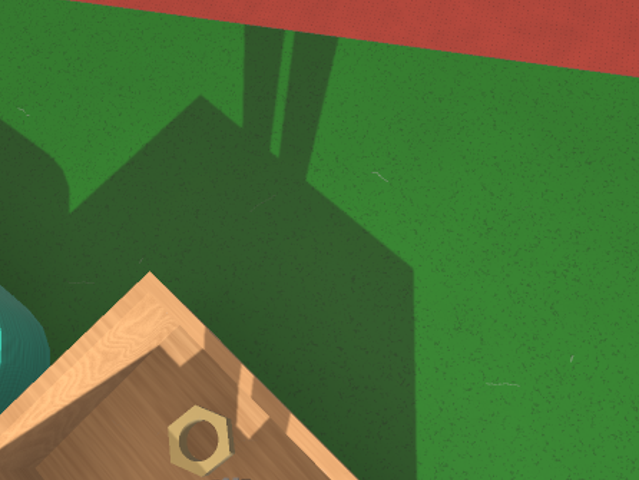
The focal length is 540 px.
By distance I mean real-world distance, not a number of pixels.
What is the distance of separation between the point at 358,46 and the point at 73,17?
13.3 centimetres

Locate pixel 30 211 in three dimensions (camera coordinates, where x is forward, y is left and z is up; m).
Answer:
(0.210, 0.119, 0.012)

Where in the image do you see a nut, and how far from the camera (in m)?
(181, 437), 0.168 m

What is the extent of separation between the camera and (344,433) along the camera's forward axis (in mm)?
178

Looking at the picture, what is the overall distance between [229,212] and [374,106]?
0.073 metres

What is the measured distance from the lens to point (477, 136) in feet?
0.715

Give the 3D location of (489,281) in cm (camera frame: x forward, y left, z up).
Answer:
(19.7, -6.0, -1.5)

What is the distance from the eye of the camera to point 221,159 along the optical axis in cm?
21.7

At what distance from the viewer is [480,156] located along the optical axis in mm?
215

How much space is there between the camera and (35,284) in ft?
0.652

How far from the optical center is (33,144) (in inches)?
8.73

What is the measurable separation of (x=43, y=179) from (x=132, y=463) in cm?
12.2

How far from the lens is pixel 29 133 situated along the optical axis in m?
0.224

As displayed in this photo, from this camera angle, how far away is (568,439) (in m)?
0.177
